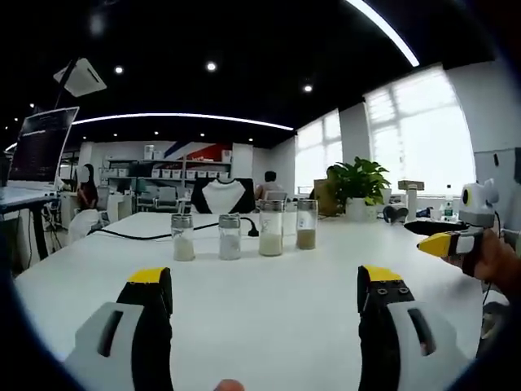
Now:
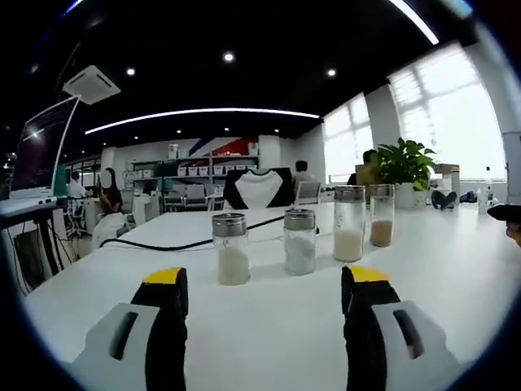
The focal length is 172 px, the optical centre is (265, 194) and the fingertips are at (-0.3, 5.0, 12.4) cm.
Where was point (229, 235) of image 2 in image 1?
[182, 228]
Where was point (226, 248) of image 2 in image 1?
[180, 238]
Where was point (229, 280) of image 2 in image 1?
[180, 257]
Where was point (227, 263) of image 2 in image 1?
[180, 247]
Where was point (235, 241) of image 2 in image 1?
[186, 232]
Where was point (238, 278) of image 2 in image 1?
[187, 257]
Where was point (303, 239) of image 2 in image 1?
[232, 235]
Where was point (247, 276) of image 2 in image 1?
[193, 256]
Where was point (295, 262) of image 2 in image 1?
[224, 250]
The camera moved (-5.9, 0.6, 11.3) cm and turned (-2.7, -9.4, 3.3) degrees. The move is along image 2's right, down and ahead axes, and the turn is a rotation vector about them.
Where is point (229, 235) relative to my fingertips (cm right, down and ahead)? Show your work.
In image 1: (182, 228)
Lens distortion: too large to triangulate
Depth ≈ 19.7 cm
Right of the camera ≈ -4.3 cm
Down from the camera ≈ 4.8 cm
From the fingertips = (right, down, depth) − fingertips = (-4.3, 4.8, 19.7) − (-0.3, 5.0, 12.4) = (-4.0, -0.2, 7.3) cm
Between the fingers? no
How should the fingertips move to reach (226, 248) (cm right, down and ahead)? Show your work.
In image 1: (180, 238)
Lens distortion: too large to triangulate
Depth ≈ 19.6 cm
Right of the camera ≈ -4.7 cm
Down from the camera ≈ 6.5 cm
From the fingertips = (right, down, depth) − fingertips = (-4.7, 6.5, 19.6) − (-0.3, 5.0, 12.4) = (-4.4, 1.5, 7.2) cm
Between the fingers? no
